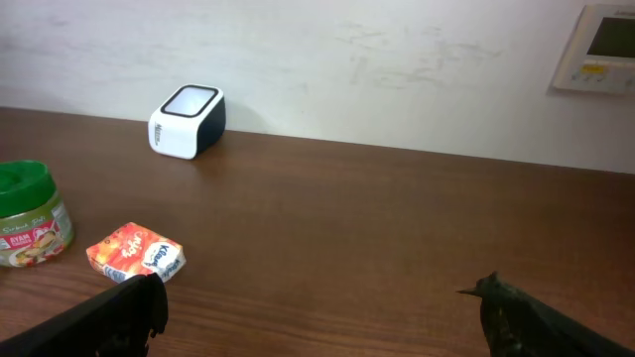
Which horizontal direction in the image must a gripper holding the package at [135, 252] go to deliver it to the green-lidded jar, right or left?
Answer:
left
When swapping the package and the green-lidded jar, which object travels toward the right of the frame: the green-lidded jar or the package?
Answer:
the green-lidded jar
